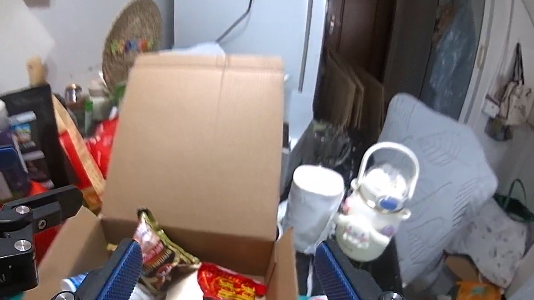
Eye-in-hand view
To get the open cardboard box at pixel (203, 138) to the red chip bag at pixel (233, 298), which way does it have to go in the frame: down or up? down
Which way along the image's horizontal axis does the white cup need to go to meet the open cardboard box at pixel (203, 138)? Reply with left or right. left
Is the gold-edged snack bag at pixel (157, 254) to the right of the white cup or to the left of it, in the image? left
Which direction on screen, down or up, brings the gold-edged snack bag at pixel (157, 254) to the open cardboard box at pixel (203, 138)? up
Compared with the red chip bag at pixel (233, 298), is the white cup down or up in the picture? up
